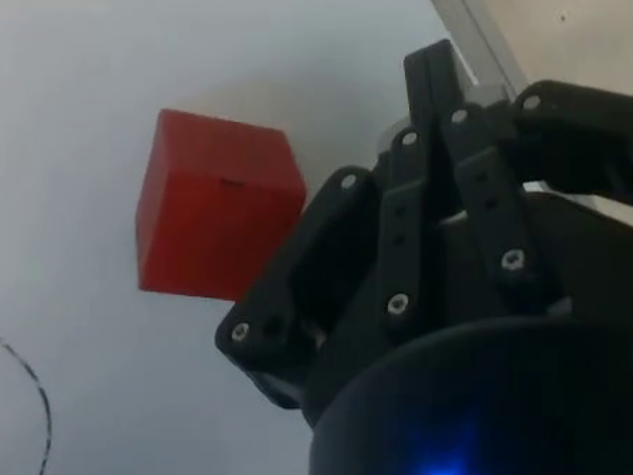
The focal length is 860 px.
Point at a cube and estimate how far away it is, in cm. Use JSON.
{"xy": [221, 200], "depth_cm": 28.9}
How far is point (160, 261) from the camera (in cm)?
29.5
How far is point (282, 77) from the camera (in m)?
0.327
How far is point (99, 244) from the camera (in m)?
0.347
